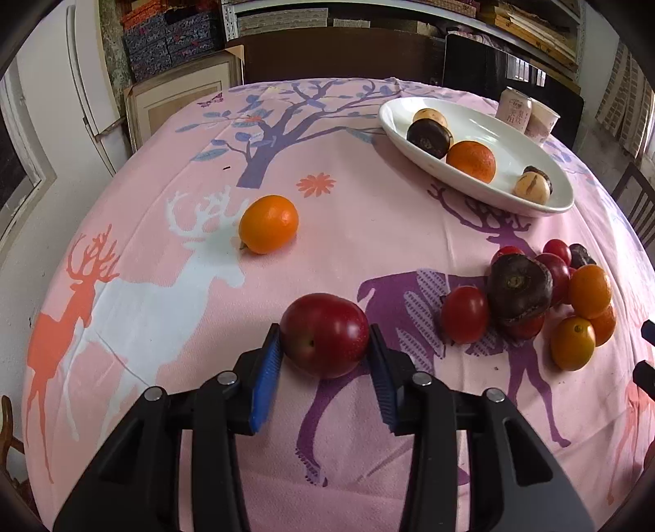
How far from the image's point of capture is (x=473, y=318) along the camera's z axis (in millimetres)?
113

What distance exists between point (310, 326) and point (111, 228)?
0.753ft

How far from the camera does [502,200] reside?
0.519 feet

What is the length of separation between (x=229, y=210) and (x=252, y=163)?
0.237ft

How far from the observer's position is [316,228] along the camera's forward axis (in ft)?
0.590

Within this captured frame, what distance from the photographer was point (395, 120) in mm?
256

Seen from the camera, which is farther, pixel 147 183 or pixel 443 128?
pixel 147 183

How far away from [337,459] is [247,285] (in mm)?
113

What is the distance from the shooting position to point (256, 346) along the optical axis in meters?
0.130

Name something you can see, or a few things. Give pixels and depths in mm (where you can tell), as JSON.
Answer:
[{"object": "wooden chair", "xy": [637, 205]}, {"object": "small orange", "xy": [268, 229], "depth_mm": 151}, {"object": "dark red plum", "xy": [326, 334], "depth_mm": 99}]

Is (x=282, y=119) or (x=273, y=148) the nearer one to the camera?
(x=273, y=148)

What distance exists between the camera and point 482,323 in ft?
0.372

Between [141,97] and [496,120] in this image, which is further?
[141,97]

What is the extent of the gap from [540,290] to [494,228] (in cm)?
10.2

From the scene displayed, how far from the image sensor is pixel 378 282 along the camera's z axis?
0.502 ft

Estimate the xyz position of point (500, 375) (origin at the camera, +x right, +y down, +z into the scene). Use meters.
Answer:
(0.105, 0.063, 0.113)

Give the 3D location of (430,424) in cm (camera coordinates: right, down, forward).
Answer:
(3.0, 4.3, 5.6)

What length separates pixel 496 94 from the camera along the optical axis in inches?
28.83
